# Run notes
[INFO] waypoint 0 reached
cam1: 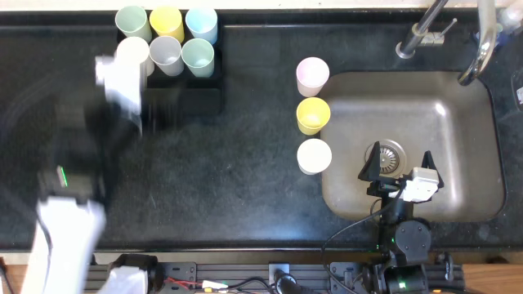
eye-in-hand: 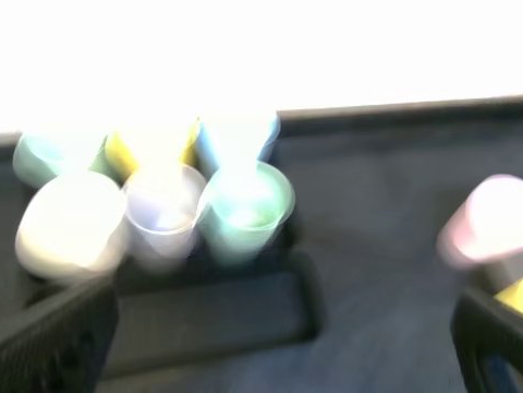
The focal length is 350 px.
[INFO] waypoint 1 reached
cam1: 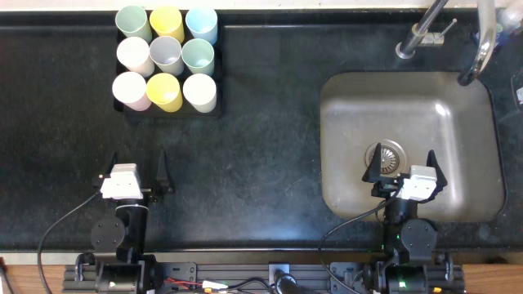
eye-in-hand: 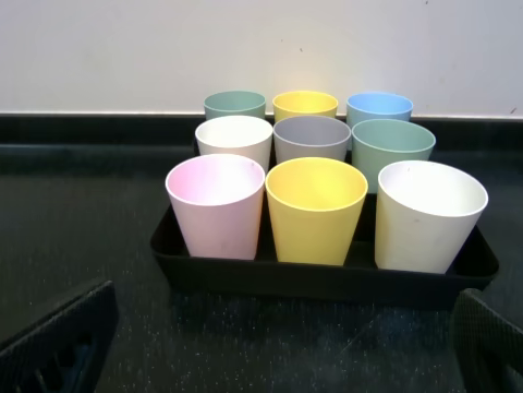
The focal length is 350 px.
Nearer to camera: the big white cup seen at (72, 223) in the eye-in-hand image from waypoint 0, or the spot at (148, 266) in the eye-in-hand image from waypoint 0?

the big white cup seen at (72, 223) in the eye-in-hand image from waypoint 0

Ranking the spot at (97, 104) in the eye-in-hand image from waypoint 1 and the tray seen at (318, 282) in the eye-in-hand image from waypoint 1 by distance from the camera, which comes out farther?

the spot at (97, 104) in the eye-in-hand image from waypoint 1

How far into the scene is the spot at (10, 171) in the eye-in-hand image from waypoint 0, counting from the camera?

41.7 cm

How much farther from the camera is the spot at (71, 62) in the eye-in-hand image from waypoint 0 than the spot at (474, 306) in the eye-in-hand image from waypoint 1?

26.7 cm

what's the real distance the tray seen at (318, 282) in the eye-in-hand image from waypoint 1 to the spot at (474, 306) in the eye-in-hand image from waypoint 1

20.1 cm

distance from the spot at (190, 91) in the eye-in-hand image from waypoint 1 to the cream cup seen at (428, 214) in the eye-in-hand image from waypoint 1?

36.5 cm

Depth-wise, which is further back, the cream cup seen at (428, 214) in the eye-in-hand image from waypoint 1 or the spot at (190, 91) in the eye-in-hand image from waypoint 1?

the spot at (190, 91) in the eye-in-hand image from waypoint 1

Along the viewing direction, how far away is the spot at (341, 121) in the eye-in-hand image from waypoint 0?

48.9 cm

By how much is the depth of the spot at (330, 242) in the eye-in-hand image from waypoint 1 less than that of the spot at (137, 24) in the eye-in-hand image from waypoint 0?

6.0 cm

